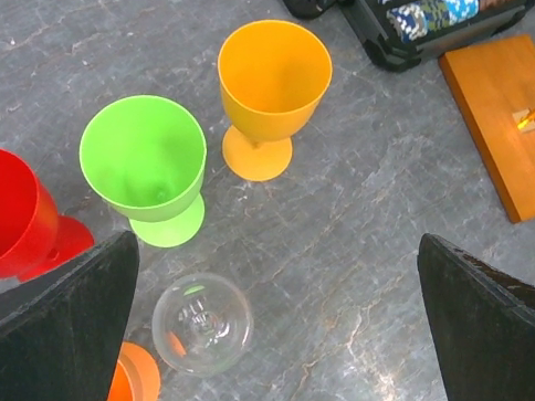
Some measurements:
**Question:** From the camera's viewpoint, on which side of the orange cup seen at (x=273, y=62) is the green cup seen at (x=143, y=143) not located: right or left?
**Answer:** Right.

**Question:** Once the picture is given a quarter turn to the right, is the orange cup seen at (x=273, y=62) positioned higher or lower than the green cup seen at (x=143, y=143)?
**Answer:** Lower.

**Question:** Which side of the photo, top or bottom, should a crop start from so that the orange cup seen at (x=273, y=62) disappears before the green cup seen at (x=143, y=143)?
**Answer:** Top.

